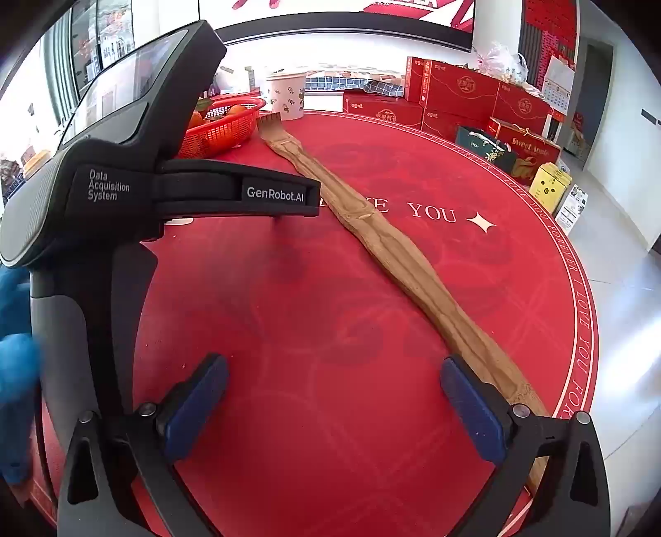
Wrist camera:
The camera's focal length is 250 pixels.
Q1. What depth would a depth sensor at the camera report for the basket near <224, 129>?
A1. Looks like 25.1 cm.

Q2. In this picture, how far from the camera is the surface at <136, 342>?
A2. Its depth is about 12.6 cm.

Q3. How far does the basket near <224, 129> sit from the surface at <390, 66>?
A3. About 165.6 cm.

Q4. Say the depth of the surface at <243, 142>.
A4. 29.9 cm, roughly.

Q5. From this vantage point, how far off is the surface at <390, 66>?
A5. I'd estimate 121.1 cm.

